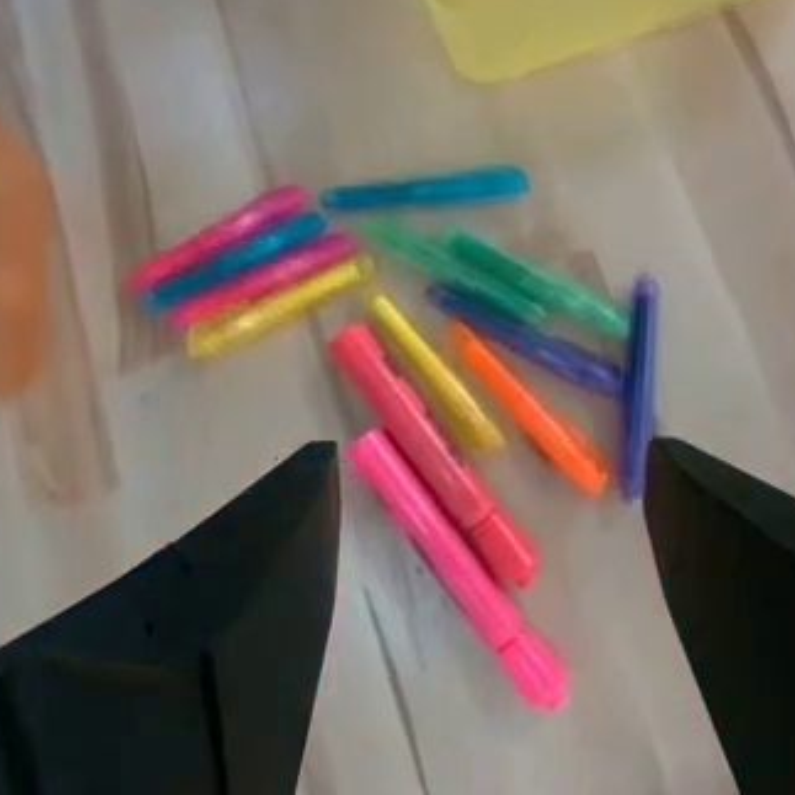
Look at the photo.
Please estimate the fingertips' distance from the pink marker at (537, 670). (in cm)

21.0

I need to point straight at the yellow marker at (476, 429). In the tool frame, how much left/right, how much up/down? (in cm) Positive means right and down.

0.7, 8.6

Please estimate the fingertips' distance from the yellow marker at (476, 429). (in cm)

20.7

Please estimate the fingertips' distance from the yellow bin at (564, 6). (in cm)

25.0

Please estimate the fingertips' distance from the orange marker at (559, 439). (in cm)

20.6

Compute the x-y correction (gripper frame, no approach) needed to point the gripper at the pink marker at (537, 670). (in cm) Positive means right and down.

2.8, 15.8

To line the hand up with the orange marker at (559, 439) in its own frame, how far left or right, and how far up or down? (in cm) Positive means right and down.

3.9, 8.7

